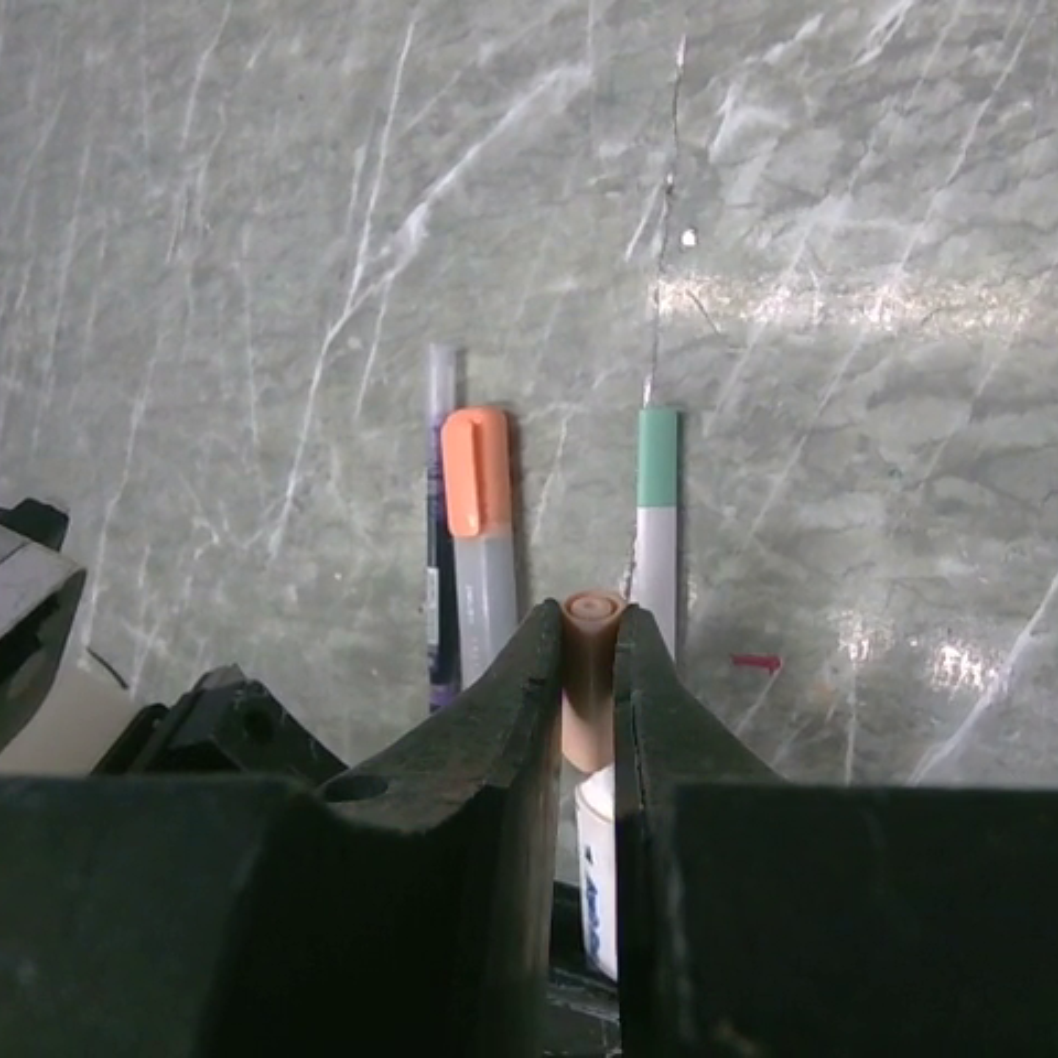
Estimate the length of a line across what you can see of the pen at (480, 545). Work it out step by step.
Physical span ~ 2.1 cm
Endpoints: (455, 547), (513, 544)
Span in pixels = sqrt((513 - 455)**2 + (547 - 544)**2) = 58 px
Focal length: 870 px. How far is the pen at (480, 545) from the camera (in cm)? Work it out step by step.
Depth = focal length * physical span / span in pixels = 870 * 2.1 / 58 = 31.5 cm
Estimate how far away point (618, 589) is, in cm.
29.0
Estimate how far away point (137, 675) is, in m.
0.48
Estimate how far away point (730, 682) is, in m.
0.27
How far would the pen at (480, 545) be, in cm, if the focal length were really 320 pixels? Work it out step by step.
Depth = focal length * physical span / span in pixels = 320 * 2.1 / 58 = 11.6 cm
